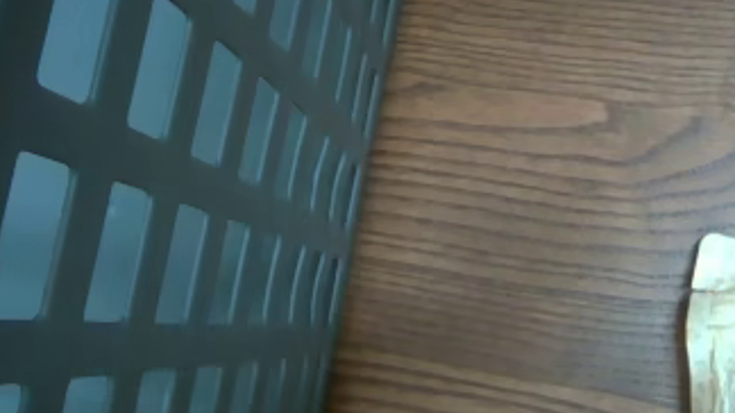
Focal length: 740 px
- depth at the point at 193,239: 17.2cm
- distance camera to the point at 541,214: 30.9cm
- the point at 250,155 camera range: 19.4cm
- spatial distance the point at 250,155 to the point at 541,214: 15.5cm
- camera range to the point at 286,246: 22.7cm
